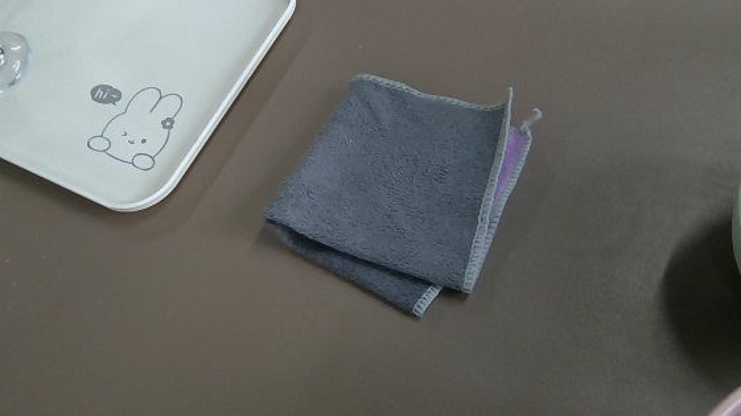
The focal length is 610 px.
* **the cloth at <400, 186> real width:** 12 cm.
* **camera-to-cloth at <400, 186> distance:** 36 cm.
